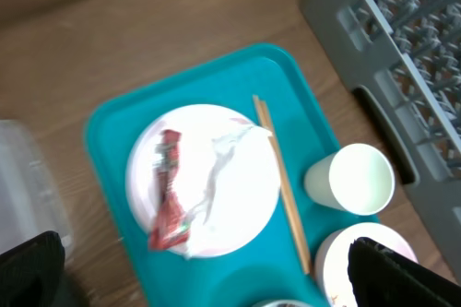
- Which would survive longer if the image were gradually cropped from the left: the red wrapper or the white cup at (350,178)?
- the white cup
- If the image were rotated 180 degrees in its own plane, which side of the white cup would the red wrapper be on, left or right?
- right
